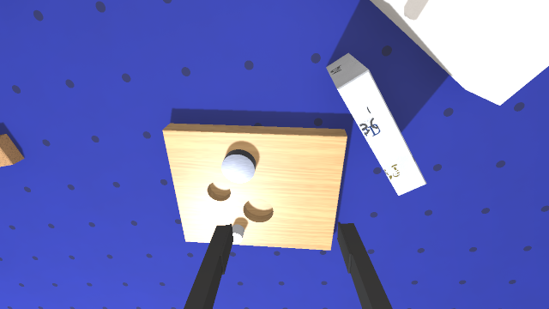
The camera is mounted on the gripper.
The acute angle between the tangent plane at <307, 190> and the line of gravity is 90°.
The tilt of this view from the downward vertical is 28°.
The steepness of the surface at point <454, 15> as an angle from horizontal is 0°.
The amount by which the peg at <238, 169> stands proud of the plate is 0.01 metres.
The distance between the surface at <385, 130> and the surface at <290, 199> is 0.13 metres.
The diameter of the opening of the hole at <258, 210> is 0.03 metres.
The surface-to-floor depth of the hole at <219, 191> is 0.01 metres.
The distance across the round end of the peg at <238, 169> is 0.03 metres.
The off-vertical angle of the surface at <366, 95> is 90°.
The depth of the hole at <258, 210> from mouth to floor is 0.01 metres.
